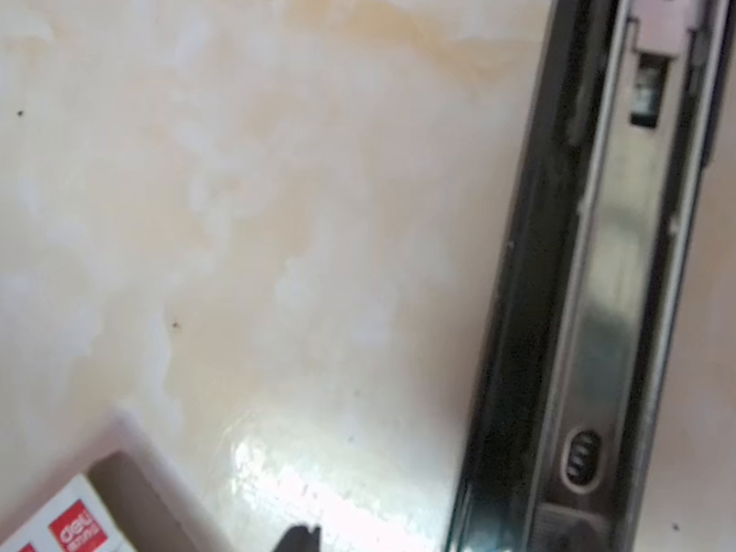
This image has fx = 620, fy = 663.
From this vantage point, how far off is the spot at <213, 460>?
14.7 centimetres
Is it the spot at <293, 29> or the spot at <32, 431> that's closer to the camera?
The spot at <293, 29>
Judging by depth only, is the spot at <710, 534> nearer to the viewer than the spot at <60, 298>? (yes/no)
Yes
